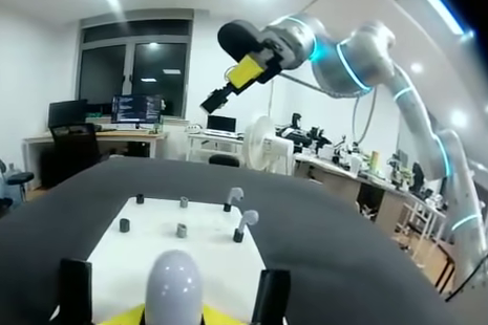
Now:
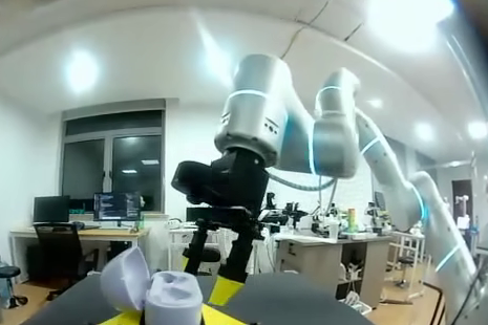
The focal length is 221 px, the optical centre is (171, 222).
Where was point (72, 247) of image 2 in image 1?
[88, 150]
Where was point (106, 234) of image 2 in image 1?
[124, 135]
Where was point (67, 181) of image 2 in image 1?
[85, 86]
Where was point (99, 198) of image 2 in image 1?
[118, 101]
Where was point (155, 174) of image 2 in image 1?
[177, 82]
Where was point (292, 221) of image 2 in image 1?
[315, 146]
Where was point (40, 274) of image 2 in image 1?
[53, 178]
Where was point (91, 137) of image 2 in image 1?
[111, 43]
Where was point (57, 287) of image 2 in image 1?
hidden
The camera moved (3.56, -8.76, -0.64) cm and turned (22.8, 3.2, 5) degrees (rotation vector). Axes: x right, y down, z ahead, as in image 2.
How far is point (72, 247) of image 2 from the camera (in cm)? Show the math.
In image 1: (88, 150)
Lens distortion: too large to triangulate
Depth: about 174.1 cm
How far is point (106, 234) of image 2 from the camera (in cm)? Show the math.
In image 1: (124, 135)
Lens distortion: too large to triangulate
Depth: about 209.9 cm
